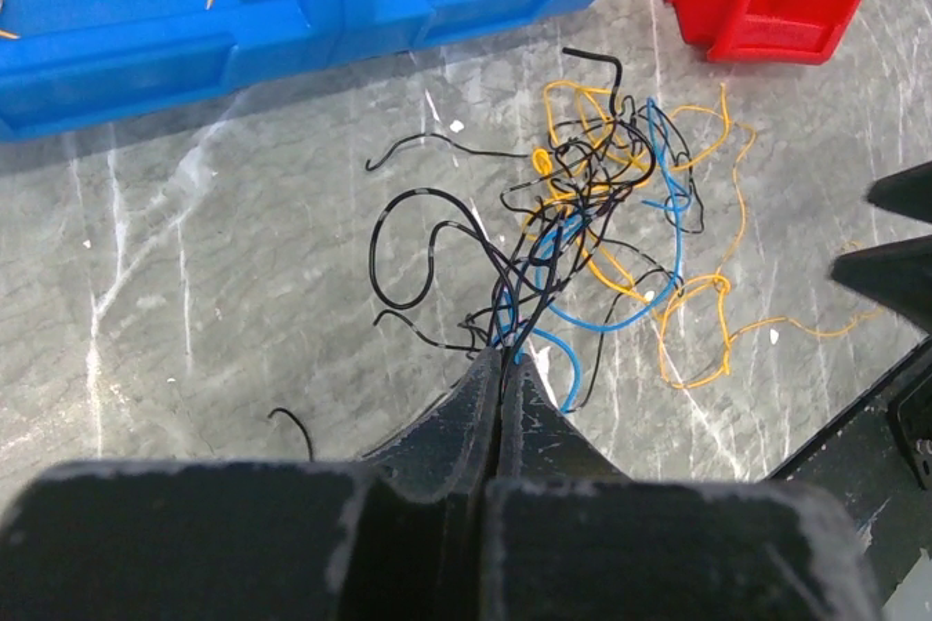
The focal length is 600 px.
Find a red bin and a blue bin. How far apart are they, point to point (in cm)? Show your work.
Red bin: pixel (773, 24), depth ≈ 37.8 cm
Blue bin: pixel (123, 51), depth ≈ 18.4 cm
Offset in the image plane ≈ 29.7 cm
Depth offset = 37.8 - 18.4 = 19.4 cm
Straight-line distance = √(offset in the image plane² + depth offset²) = √(29.7² + 19.4²) = 35.5 cm
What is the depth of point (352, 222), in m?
0.267
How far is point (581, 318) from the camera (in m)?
0.319
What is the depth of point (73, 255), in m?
0.214
